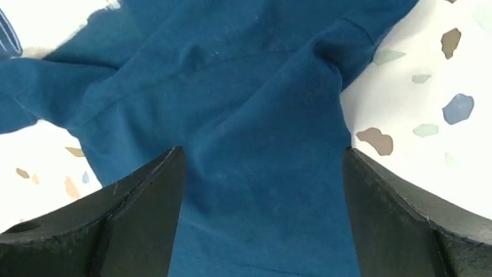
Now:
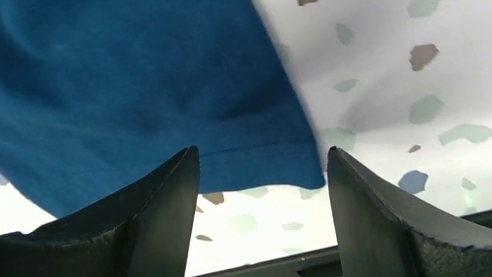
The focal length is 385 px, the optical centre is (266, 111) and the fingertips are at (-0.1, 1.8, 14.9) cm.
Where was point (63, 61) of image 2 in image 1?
[218, 185]
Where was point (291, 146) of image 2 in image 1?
out of view
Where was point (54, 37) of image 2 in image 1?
[221, 170]
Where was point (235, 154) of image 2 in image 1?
out of view
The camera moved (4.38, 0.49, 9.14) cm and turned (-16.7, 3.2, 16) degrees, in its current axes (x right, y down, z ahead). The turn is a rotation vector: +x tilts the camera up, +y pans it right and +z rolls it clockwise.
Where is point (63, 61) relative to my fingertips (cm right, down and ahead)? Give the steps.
Match in image 1: (218, 185)
Lens distortion: small
Corrected for the turn = (218, 185) rotated by (16.7, -3.2, -16) degrees = (204, 87)
Parallax in x = 204 - 63 = 141 px
Pixels from centre = 204 - 266 = -62 px
Depth = (focal length × move right - pixels from centre × move ahead) / parallax = (385 × 4.38 - (-62) × 9.14) / 141 = (1686.3 - (-566.68)) / 141 = 2252.98 / 141 = 16.0 cm
Right of the camera = (x - centre x) × depth / focal length = (63 - 266) × 16.0 / 385 = -8.4 cm
Down from the camera = (y - centre y) × depth / focal length = (61 - 111) × 16.0 / 385 = -2.1 cm
Offset = (right, down, depth) - fingertips = (-8.4, -2.1, 16.0) - (-0.1, 1.8, 14.9) = (-8.3, -3.9, 1.1) cm
Between the fingers? no
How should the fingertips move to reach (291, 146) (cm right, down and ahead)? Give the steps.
Match in image 1: out of view, so can't triangulate
Estimated depth ≈ 16.7 cm
Right of the camera = (x - centre x) × depth / focal length = (291 - 266) × 16.7 / 385 = 1.1 cm
Down from the camera = (y - centre y) × depth / focal length = (146 - 111) × 16.7 / 385 = 1.5 cm
Offset = (right, down, depth) - fingertips = (1.1, 1.5, 16.7) - (-0.1, 1.8, 14.9) = (1.2, -0.3, 1.8) cm
Between the fingers? maybe
